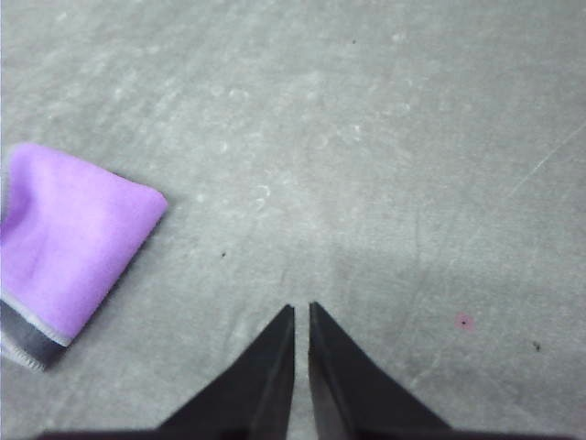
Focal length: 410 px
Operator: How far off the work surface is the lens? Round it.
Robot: about 0.24 metres
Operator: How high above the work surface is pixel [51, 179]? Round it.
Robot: about 0.04 metres
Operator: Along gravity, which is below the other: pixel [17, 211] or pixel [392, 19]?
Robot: pixel [392, 19]
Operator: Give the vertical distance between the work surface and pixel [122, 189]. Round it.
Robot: about 0.04 metres
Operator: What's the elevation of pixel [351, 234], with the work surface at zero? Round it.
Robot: about 0.00 metres
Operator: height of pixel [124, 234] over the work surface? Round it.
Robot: about 0.03 metres
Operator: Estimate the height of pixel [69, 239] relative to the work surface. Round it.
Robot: about 0.03 metres
